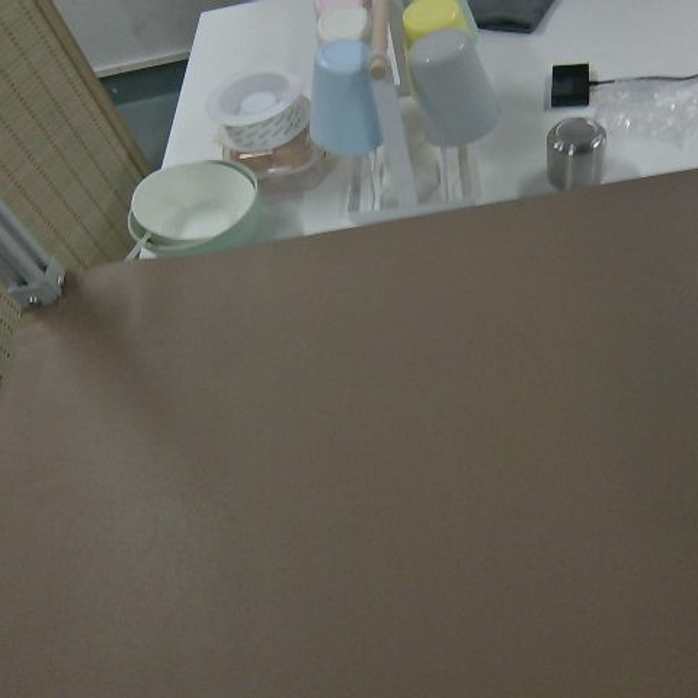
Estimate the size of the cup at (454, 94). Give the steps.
Real size: about 9.4 cm
Endpoints: (437, 33), (469, 143)
Size in the image = sqrt((469 - 437)^2 + (143 - 33)^2) = 115 px
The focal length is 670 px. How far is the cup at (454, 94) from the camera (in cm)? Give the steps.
Distance from the camera = focal length * real size / size in the image = 670 * 9.4 / 115 = 54.8 cm
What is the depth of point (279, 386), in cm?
46.1
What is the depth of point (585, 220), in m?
0.505
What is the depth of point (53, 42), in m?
1.172
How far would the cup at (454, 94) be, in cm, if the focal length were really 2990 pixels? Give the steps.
Distance from the camera = focal length * real size / size in the image = 2990 * 9.4 / 115 = 244.4 cm
